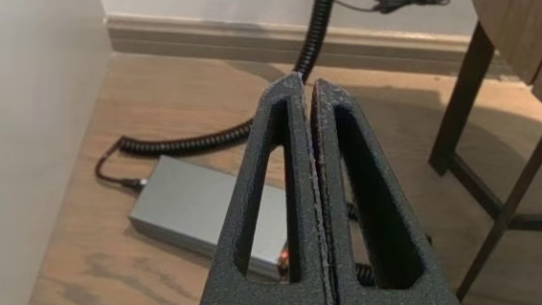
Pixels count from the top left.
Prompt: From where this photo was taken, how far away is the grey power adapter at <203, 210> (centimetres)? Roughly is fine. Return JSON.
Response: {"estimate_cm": 78}

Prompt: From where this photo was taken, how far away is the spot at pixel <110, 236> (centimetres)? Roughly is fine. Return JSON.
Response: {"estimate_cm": 82}

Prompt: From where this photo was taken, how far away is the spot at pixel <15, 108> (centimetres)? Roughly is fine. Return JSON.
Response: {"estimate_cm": 69}

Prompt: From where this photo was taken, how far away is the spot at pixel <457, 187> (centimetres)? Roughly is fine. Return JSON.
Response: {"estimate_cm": 87}

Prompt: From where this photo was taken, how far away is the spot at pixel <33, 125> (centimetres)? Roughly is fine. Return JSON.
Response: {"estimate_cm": 74}

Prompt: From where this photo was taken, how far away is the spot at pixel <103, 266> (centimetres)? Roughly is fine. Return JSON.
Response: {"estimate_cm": 80}

